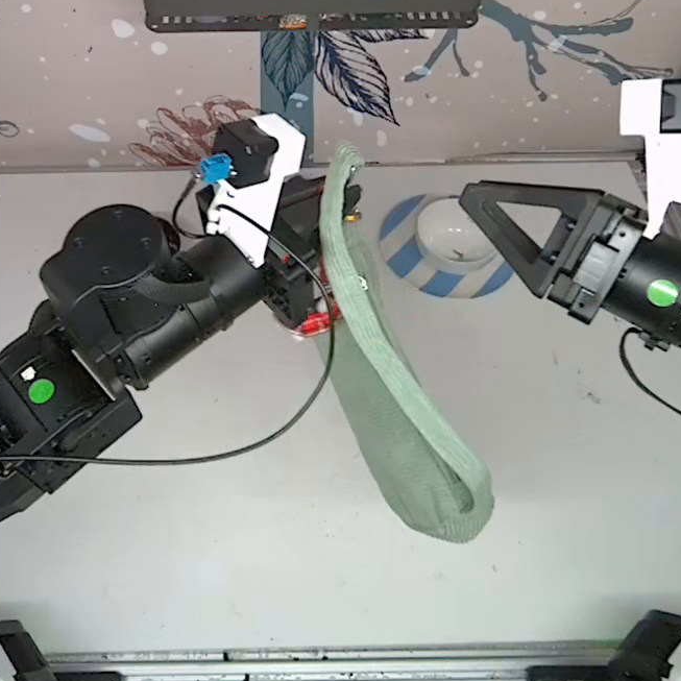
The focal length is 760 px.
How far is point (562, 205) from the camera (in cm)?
43.8
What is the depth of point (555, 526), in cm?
87.0
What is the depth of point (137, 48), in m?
1.13
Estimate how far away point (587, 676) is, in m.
0.76
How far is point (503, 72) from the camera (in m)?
1.19
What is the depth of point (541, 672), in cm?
76.6
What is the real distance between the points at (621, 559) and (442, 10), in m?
0.65
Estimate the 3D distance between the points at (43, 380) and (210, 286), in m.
0.12
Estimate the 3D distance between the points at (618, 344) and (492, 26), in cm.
75.9
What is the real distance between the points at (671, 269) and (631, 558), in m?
0.56
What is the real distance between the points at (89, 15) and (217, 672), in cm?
84.1
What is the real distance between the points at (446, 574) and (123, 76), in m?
0.81
